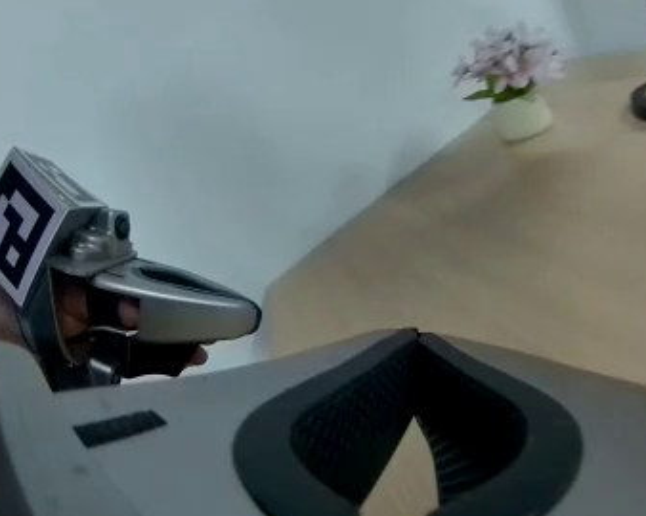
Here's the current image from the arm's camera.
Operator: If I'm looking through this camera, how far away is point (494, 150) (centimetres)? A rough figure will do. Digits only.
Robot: 42
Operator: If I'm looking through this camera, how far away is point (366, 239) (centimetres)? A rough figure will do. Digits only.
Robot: 50
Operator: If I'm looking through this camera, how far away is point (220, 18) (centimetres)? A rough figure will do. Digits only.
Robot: 43
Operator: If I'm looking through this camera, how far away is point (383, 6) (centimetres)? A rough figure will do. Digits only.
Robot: 45
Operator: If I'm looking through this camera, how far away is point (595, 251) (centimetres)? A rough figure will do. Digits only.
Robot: 18
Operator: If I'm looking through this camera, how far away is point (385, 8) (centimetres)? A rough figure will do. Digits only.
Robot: 45
